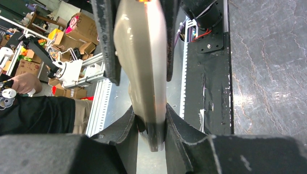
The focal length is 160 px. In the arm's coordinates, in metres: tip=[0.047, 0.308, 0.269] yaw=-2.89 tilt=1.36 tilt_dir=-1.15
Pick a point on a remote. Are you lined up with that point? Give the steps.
Remote: pixel (141, 54)
Where the gripper would land if lowered vertically: (225, 133)
Error right in the picture ≈ 0.052 m, after correcting for the viewing angle (in raw pixels, the point is left of the landing spot)
Error up in the picture ≈ -0.006 m, after correcting for the viewing angle (in raw pixels, the point is above the landing spot)
Picture right, in the arm's axes = (cos(yaw), sin(yaw)) = (cos(-2.89), sin(-2.89)) = (-0.969, -0.249)
Picture up, in the arm's axes = (-sin(yaw), cos(yaw)) = (0.249, -0.969)
Move = error right × picture right + error up × picture up = 0.052 × (-0.969, -0.249) + (-0.006) × (0.249, -0.969) = (-0.052, -0.007) m
Goal = tip + move = (0.047, 0.308) + (-0.052, -0.007) = (-0.005, 0.301) m
Distance to move = √((-0.052)² + (-0.007)²) = 0.052 m
Lined up (within 0.02 m)? 0.052 ≥ 0.02, so no
